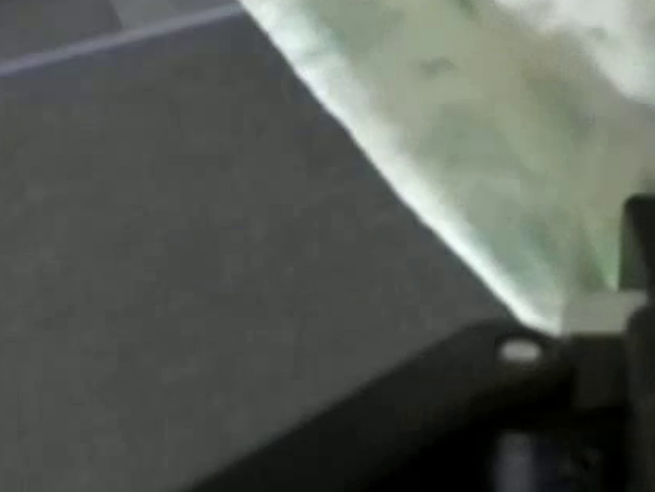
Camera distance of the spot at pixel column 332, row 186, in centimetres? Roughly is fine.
66
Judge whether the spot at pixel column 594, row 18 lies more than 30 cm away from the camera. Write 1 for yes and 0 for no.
0
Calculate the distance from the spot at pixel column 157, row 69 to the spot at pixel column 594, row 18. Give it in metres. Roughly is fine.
0.59
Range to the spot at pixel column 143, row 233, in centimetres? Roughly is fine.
69
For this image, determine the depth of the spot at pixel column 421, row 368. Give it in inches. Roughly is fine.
5
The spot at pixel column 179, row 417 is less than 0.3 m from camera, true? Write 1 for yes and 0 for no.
0
